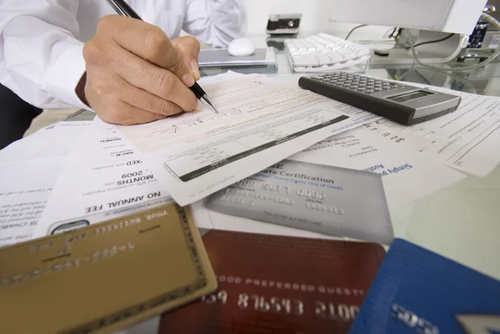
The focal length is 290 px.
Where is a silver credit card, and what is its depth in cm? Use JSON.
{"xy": [311, 200], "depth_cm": 14.7}
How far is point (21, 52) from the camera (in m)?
0.25
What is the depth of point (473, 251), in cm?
12.9
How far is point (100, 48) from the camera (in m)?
0.20
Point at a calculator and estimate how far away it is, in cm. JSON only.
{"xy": [382, 97], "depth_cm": 22.1}
